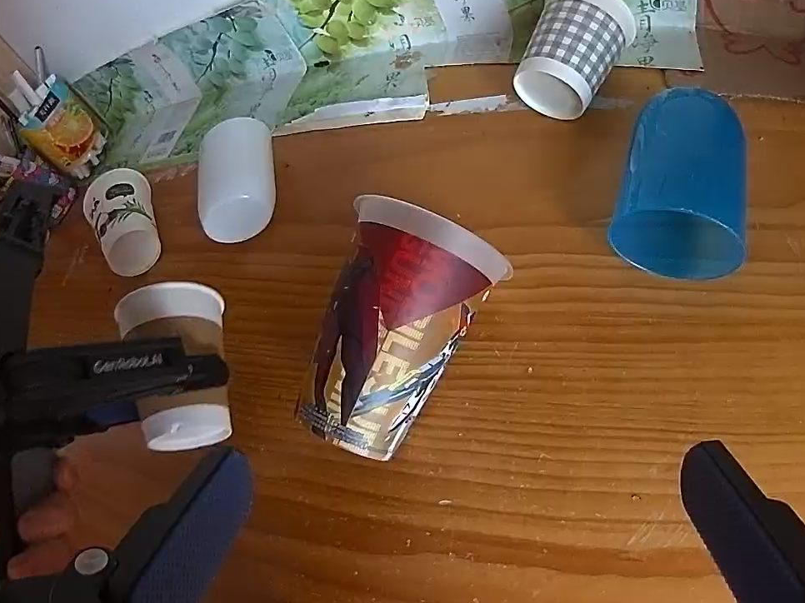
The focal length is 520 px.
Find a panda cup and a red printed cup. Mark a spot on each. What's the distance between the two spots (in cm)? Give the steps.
Panda cup: pixel (122, 219), depth ≈ 36.1 cm
Red printed cup: pixel (395, 336), depth ≈ 22.6 cm
Difference in the image plane ≈ 27.4 cm
Depth difference = 36.1 - 22.6 = 13.5 cm
Distance = √(difference in the image plane² + depth difference²) = √(27.4² + 13.5²) = 30.5 cm
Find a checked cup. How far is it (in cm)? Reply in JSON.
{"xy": [574, 48], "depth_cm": 29.7}
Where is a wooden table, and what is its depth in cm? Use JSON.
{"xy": [628, 502], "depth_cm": 22.5}
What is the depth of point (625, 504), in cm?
22.5
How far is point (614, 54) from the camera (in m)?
0.313
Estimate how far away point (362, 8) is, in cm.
39.5
